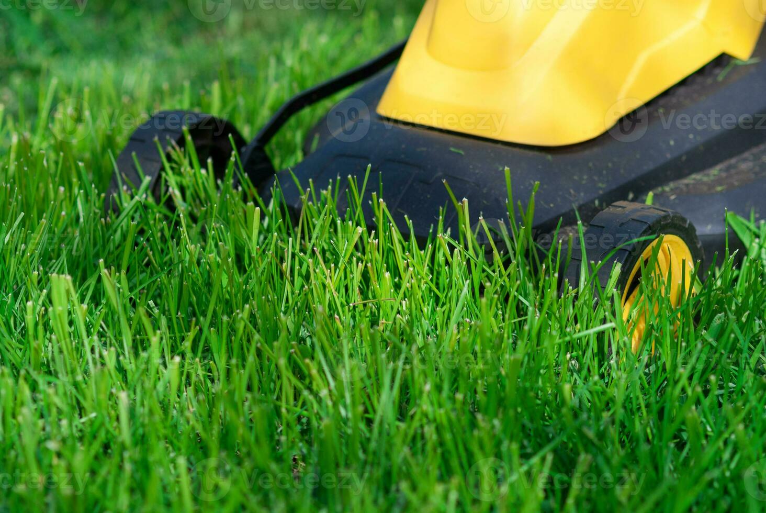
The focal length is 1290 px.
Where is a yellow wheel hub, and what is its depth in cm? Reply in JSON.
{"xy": [660, 278], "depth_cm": 114.2}
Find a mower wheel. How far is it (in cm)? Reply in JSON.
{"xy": [637, 255], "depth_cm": 113.4}
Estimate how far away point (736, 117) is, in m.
1.329
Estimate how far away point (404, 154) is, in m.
1.273
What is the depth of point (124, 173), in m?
1.393
